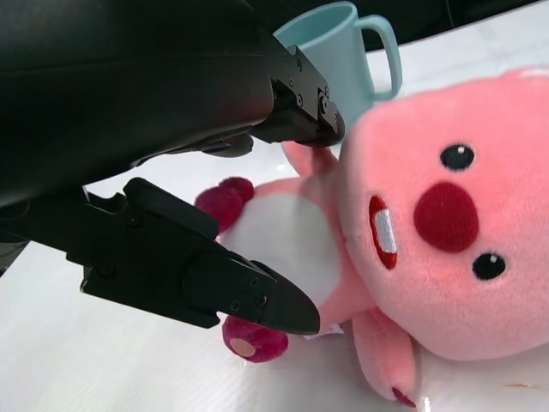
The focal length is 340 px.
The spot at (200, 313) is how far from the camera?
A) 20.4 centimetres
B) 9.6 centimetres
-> B
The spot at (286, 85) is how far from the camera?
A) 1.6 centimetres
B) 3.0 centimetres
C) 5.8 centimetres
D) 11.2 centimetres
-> D
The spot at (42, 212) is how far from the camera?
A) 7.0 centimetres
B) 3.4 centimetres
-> A
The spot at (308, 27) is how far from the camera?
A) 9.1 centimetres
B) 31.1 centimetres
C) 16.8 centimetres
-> B
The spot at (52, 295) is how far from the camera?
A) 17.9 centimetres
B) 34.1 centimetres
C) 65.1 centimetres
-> B
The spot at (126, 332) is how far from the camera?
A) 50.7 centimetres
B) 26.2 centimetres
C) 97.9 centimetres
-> B
